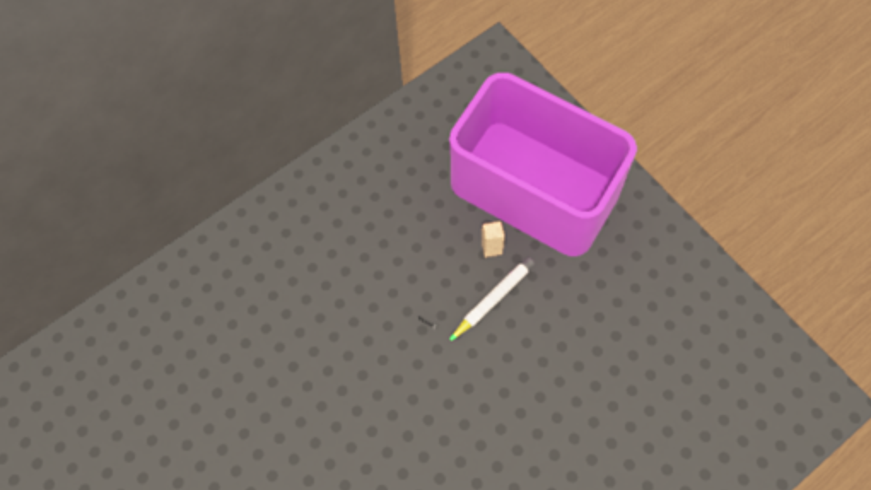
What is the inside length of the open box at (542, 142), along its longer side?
172 mm
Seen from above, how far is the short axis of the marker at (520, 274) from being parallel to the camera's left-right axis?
48 deg
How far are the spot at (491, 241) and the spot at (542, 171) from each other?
130 mm
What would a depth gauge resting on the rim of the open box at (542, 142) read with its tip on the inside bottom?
107 mm
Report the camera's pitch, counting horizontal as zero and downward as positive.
69 deg
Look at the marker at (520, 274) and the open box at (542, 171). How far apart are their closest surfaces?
28 mm
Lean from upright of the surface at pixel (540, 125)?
0 deg
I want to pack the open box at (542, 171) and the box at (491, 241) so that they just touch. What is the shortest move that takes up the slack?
24 mm
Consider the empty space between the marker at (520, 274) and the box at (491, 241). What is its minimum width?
25 mm
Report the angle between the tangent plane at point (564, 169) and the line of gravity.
90 deg
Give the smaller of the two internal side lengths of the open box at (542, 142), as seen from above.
103 mm
